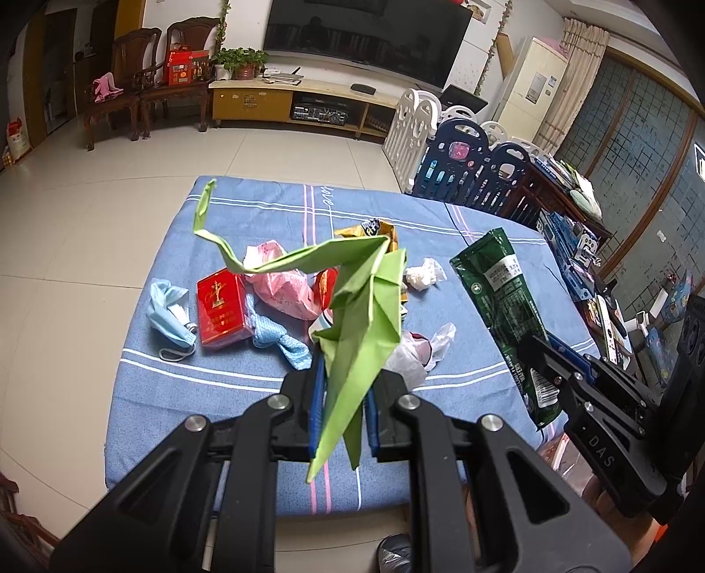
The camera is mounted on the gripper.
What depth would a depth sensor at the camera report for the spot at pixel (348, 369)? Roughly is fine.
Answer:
Around 9 cm.
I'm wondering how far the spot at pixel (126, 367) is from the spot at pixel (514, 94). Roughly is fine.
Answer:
Close to 300 cm.
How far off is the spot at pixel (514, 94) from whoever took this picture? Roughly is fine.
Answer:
Maybe 167 cm.
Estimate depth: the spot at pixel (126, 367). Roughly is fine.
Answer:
Somewhere near 23 cm.
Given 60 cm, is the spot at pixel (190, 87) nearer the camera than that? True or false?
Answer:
false
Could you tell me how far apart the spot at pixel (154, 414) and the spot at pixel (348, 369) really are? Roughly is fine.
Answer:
Estimated: 26 cm.
